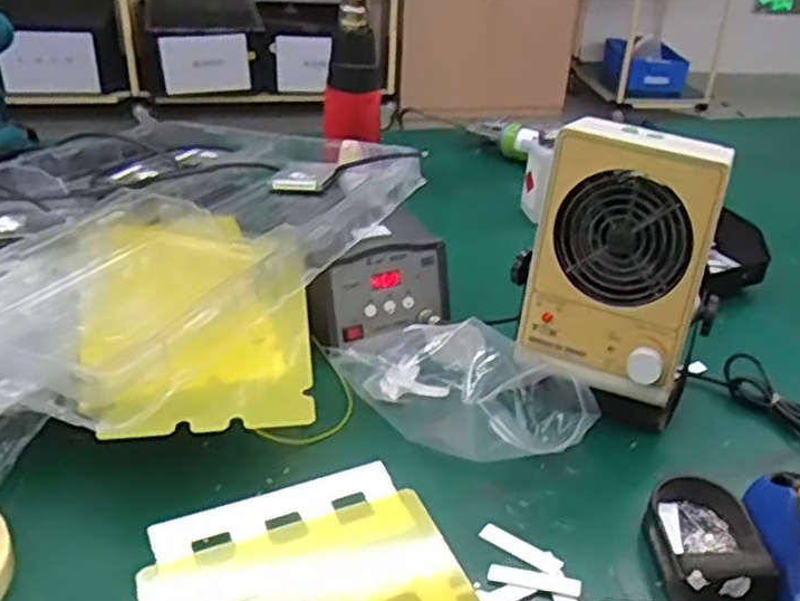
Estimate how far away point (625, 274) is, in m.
0.63
